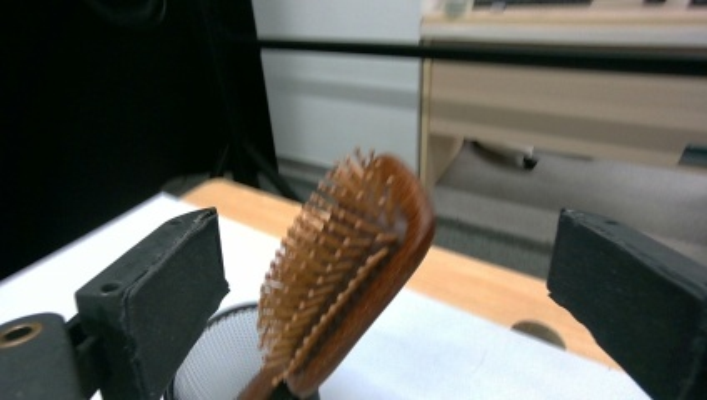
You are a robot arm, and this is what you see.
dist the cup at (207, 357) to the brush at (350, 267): 5.5 inches.
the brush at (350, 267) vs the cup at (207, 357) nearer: The brush.
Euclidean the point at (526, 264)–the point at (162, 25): 60.0 inches.
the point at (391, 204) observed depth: 6.3 inches.
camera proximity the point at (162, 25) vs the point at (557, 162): The point at (162, 25).
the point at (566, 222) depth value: 3.5 inches.
